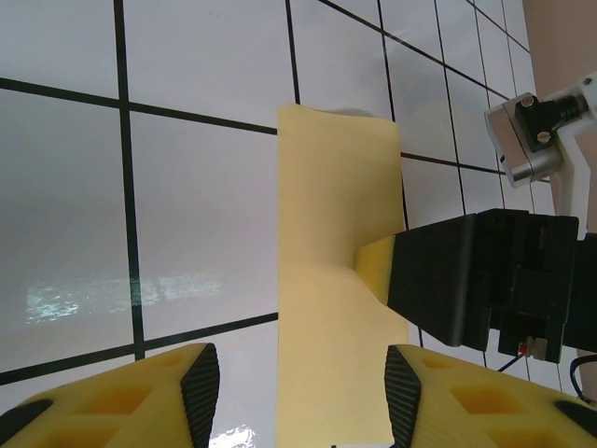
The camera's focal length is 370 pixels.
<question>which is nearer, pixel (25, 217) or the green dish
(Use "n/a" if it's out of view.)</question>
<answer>n/a</answer>
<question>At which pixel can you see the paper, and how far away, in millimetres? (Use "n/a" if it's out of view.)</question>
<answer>(335, 280), 222 millimetres</answer>
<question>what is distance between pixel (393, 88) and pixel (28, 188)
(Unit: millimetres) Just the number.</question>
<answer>255</answer>
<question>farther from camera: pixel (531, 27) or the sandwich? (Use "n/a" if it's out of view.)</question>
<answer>n/a</answer>
